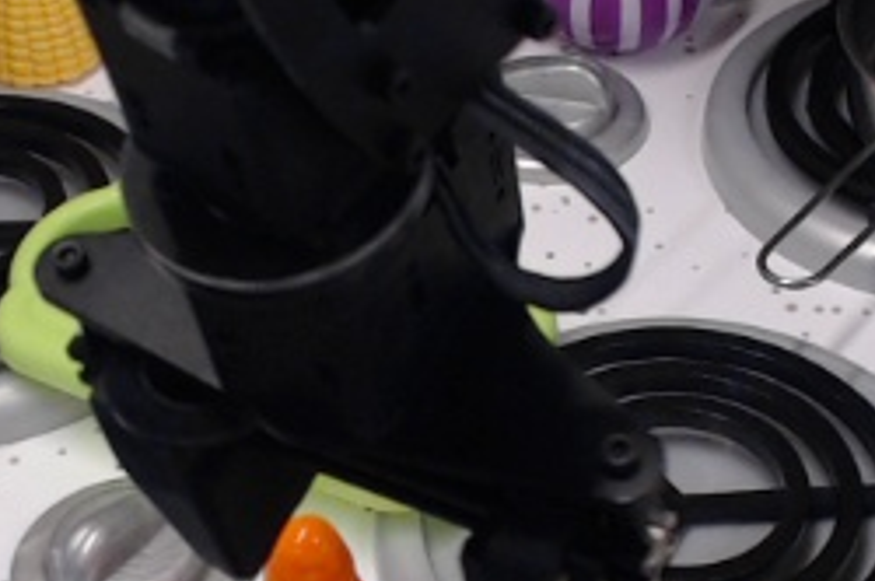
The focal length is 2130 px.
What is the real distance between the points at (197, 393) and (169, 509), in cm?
2.8
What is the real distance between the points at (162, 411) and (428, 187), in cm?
7.7
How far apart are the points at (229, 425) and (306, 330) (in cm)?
5.7
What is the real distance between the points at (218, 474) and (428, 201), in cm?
8.1
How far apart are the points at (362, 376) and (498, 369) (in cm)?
2.5
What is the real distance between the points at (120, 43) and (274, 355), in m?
0.056
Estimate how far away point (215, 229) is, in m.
0.259
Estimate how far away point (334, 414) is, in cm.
29.1
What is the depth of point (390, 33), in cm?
23.2
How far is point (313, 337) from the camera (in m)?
0.275
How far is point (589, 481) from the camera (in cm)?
28.8
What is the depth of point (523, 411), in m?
0.295
